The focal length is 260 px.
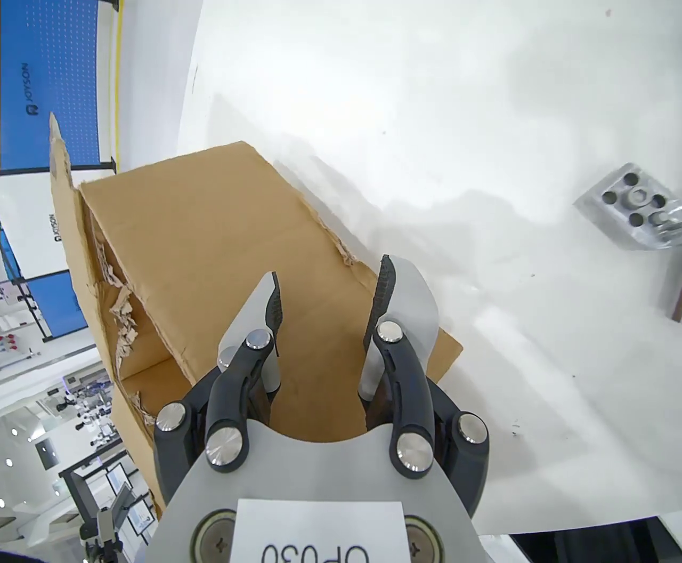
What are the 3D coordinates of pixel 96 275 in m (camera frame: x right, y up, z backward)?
(-0.199, -0.003, -0.211)

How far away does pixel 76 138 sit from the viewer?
2.065 meters

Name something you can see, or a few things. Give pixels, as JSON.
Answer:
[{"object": "brown cardboard", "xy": [212, 223]}]

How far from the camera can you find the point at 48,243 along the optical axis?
8.047ft

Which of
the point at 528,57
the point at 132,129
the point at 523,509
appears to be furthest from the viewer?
the point at 132,129

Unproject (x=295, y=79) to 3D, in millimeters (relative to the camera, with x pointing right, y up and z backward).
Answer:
(-30, 169, -217)

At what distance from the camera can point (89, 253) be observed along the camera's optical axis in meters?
0.198

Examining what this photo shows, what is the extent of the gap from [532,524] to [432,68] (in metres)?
0.355

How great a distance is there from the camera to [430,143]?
0.542 feet

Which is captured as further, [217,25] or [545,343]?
[217,25]

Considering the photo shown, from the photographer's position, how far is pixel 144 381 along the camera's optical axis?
0.352m

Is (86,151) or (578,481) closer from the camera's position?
(578,481)

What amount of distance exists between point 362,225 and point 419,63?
4.58 inches

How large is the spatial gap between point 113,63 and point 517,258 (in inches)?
117.77

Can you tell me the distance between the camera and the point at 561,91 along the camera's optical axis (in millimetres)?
118

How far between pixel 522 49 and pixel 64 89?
9.924ft

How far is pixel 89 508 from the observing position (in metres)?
0.934

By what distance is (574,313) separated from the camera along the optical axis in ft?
0.455
